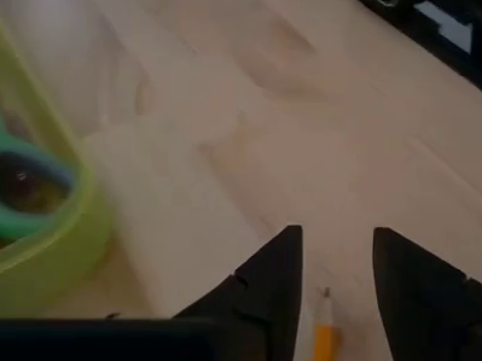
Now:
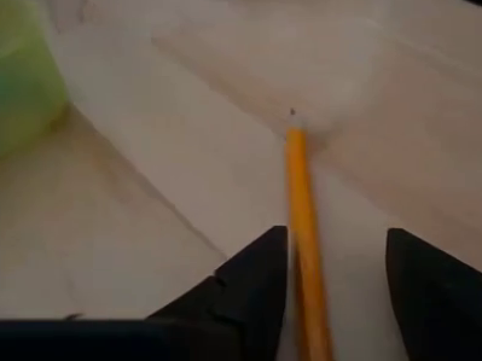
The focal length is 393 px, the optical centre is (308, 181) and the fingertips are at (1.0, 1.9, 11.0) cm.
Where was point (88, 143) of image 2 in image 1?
[124, 279]
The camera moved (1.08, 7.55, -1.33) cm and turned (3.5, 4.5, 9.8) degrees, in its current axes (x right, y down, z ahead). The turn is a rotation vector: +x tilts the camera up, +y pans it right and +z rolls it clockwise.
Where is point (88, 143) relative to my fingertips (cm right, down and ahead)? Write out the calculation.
Match in image 1: (124, 279)
Lens distortion: small
Corrected for the turn = (124, 279) rotated by (-3.5, -4.5, -9.8) degrees = (104, 344)
Parallax in y = 344 - 143 = 201 px
Pixels from centre = 344 - 181 = 163 px
Depth = (focal length · move down - pixels from centre · move ahead) / parallax = (393 · 7.55 - 163 · (-1.33)) / 201 = (2967.15 - (-216.79)) / 201 = 3183.94 / 201 = 15.8 cm
Right of the camera = (x - centre x) · depth / focal length = (88 - 308) · 15.8 / 393 = -8.8 cm
Down from the camera = (y - centre y) · depth / focal length = (143 - 181) · 15.8 / 393 = -1.5 cm
Offset = (right, down, depth) - fingertips = (-8.8, -1.5, 15.8) - (1.0, 1.9, 11.0) = (-9.8, -3.4, 4.8) cm
Would closing now pinch that exact spot? no
